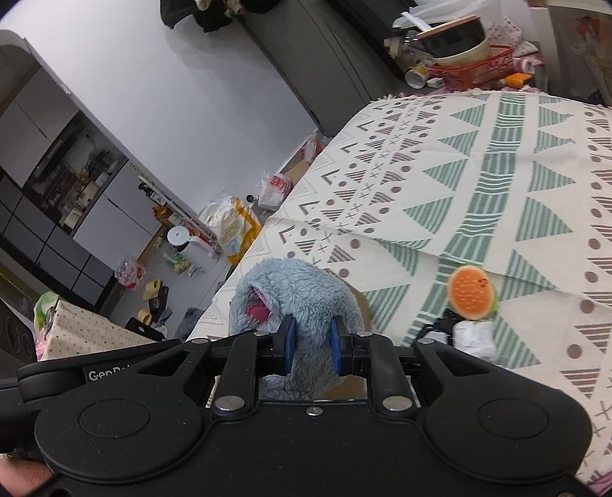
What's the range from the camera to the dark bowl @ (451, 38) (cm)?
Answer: 41.3
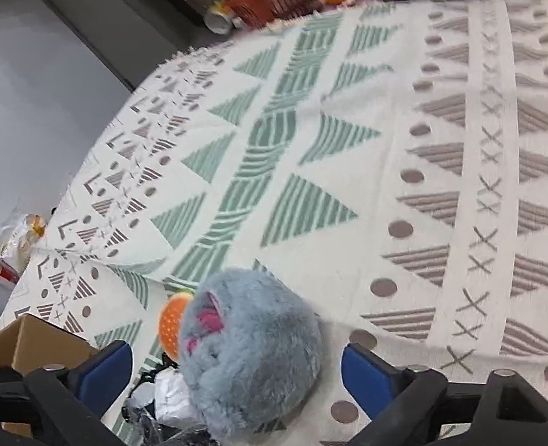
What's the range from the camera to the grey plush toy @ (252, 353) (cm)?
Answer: 20.1
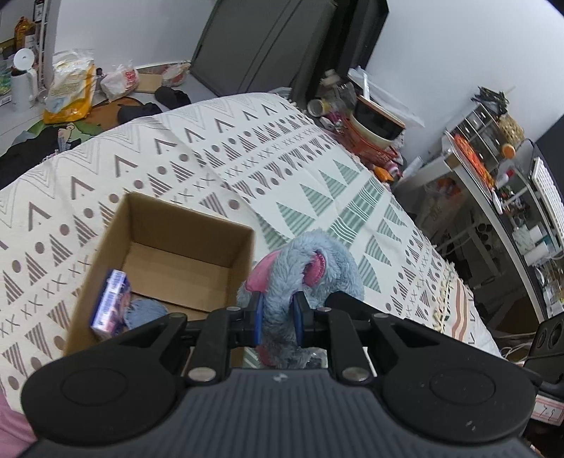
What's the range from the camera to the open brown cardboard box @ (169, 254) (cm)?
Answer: 32.6
